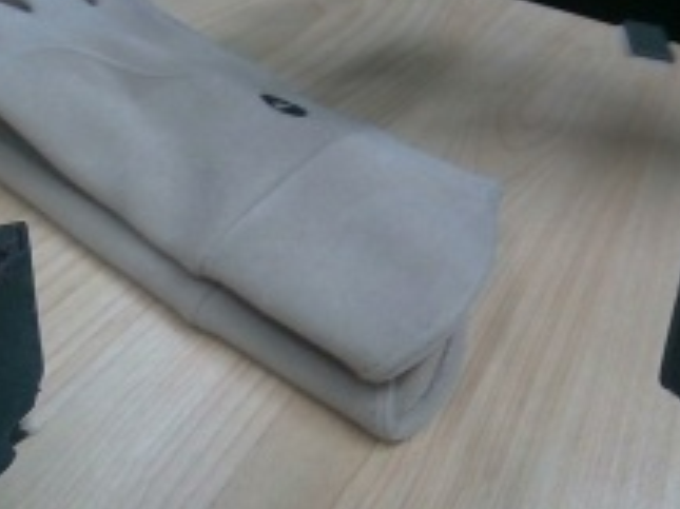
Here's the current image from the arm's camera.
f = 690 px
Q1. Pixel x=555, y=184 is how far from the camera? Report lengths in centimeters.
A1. 25.2 centimeters, roughly.

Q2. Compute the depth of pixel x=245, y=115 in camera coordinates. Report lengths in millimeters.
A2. The camera is 198 millimeters from pixel x=245, y=115.

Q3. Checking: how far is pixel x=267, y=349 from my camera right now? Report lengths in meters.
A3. About 0.169 meters from the camera.

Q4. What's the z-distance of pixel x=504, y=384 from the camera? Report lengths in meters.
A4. About 0.178 meters.

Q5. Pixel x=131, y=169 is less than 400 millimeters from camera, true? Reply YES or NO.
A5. YES

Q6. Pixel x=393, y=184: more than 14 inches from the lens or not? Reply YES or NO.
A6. NO

